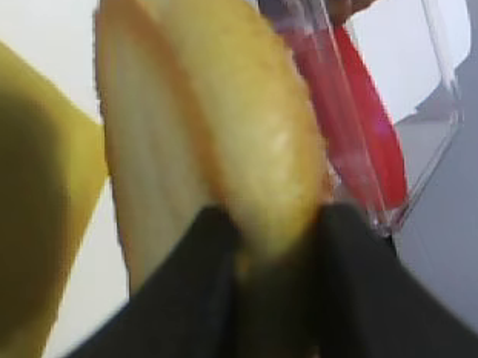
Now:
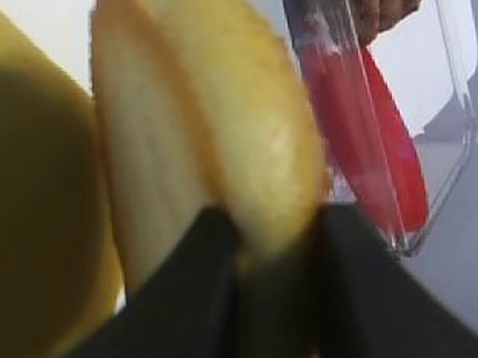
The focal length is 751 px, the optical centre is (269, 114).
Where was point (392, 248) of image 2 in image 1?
[374, 226]
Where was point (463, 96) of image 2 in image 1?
[450, 82]
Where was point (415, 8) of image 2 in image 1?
out of view
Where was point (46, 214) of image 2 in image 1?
out of view
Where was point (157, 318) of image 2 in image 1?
on the gripper
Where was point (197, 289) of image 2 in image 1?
on the gripper
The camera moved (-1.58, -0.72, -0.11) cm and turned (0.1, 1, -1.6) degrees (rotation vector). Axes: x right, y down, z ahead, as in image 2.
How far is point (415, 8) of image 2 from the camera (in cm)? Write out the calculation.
In image 1: out of view, so can't triangulate
Depth ≈ 34.6 cm
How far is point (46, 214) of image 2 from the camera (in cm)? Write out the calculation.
In image 1: out of view, so can't triangulate
Depth ≈ 16.3 cm
